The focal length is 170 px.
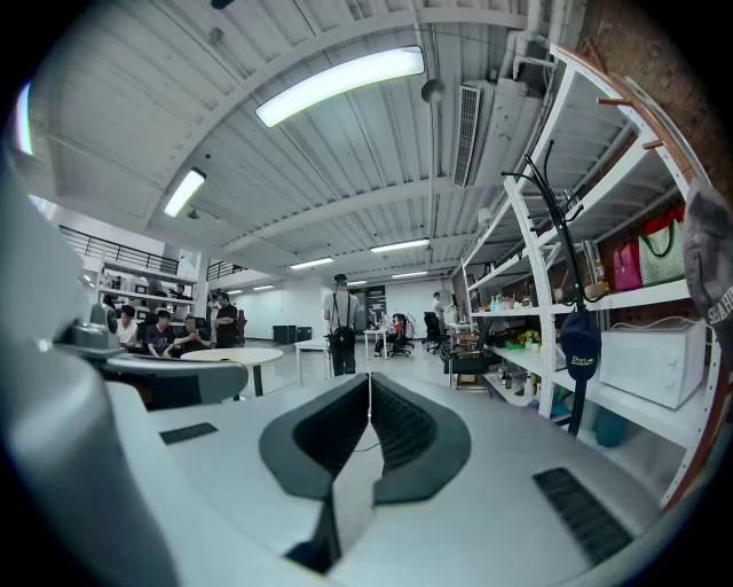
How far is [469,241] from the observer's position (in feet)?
13.16

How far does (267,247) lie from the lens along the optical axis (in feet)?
12.85

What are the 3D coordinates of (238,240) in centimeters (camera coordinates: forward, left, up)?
(345.1, 296.2, 109.3)

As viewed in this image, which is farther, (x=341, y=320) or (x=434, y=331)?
(x=434, y=331)

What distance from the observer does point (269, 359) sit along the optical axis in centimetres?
136.5

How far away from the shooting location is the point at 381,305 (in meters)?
6.09

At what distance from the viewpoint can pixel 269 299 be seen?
6.07 m

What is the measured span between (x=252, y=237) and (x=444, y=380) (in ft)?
15.21

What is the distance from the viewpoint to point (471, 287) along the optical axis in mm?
2521

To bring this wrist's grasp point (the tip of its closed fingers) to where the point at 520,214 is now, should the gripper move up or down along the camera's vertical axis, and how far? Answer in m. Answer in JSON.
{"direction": "up", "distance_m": 0.576}

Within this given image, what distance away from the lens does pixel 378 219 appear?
325.4 cm

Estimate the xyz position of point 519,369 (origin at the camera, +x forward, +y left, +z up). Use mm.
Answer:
(1591, -1874, -1010)

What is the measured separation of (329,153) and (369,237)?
2.36 meters

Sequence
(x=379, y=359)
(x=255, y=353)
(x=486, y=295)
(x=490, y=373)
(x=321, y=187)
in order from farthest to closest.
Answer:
1. (x=379, y=359)
2. (x=486, y=295)
3. (x=321, y=187)
4. (x=490, y=373)
5. (x=255, y=353)

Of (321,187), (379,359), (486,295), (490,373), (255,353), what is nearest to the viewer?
(255,353)

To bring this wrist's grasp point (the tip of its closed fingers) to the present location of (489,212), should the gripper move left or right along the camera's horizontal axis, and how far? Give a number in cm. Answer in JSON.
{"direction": "right", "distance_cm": 149.1}

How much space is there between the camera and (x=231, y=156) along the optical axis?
148.7 centimetres

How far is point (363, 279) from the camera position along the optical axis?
6260mm

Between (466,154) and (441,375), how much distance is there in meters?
3.24

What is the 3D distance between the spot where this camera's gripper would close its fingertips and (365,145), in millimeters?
2296

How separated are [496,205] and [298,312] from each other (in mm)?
6077

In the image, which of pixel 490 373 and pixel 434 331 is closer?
pixel 490 373

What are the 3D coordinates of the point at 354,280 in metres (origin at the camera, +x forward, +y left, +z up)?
(6.319, 0.419, 0.249)

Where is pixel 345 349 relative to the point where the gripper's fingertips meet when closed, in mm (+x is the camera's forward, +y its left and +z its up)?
(2085, 263, -760)

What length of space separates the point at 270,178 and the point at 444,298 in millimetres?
5725

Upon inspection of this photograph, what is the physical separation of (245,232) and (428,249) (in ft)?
13.29

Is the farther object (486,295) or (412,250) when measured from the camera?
(412,250)
